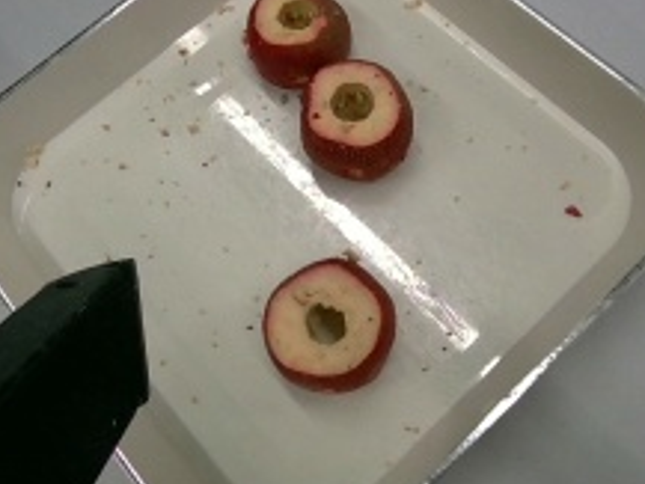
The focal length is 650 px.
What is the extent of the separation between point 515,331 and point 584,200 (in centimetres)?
4.0

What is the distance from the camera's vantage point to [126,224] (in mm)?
181

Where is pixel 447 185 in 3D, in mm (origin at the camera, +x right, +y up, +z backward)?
(34, 15, -171)

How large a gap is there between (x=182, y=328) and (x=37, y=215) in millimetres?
56

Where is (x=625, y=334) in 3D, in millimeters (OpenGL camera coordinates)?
(75, -23, -155)

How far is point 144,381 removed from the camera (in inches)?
3.67

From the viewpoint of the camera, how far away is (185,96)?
7.56 inches

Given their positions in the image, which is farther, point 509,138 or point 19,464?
point 509,138

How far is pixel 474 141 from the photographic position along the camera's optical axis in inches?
6.87

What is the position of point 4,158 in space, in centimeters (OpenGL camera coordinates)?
(-8.9, 2.3, -18.7)

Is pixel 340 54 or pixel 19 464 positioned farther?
pixel 340 54

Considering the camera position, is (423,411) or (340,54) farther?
(340,54)

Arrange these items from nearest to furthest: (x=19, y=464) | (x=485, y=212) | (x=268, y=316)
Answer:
(x=19, y=464)
(x=268, y=316)
(x=485, y=212)

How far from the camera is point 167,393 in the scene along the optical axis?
0.536ft

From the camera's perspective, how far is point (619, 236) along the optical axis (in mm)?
159

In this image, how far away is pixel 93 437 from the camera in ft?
0.260

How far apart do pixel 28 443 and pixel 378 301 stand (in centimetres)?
8.7

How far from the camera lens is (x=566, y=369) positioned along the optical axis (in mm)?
154

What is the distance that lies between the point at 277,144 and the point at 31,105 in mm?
70

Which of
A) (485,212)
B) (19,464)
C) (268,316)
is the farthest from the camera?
(485,212)

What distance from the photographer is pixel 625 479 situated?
144 millimetres

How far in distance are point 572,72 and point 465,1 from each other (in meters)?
0.038

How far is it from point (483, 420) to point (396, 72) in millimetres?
101
